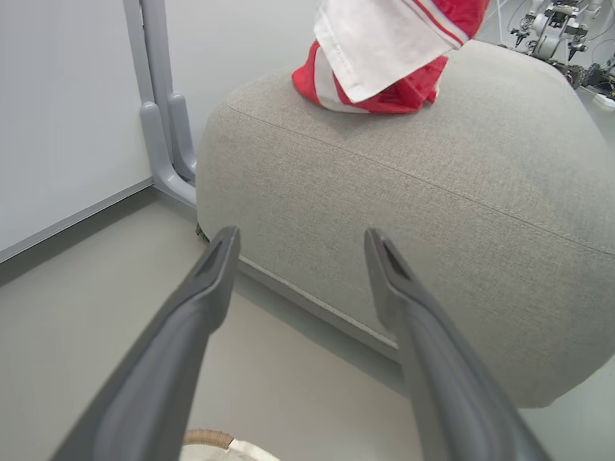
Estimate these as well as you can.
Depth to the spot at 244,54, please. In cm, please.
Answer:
About 79.9 cm
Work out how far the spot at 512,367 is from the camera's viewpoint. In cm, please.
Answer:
About 34.5 cm
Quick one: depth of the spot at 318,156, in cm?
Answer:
About 37.3 cm
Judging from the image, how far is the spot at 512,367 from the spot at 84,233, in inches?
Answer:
About 31.4 in
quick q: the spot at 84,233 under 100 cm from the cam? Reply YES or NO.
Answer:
YES
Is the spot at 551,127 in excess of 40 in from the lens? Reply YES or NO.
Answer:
NO
